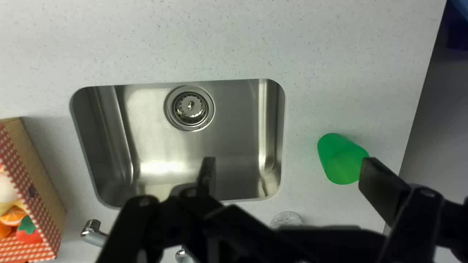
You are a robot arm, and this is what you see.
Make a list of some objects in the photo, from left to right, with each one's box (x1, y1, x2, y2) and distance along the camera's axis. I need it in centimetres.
red checkered box: [0, 118, 66, 263], 43.0 cm
stainless steel sink: [71, 79, 285, 207], 67.1 cm
metal sink strainer: [166, 86, 214, 131], 66.1 cm
green plastic cup: [317, 133, 369, 185], 44.1 cm

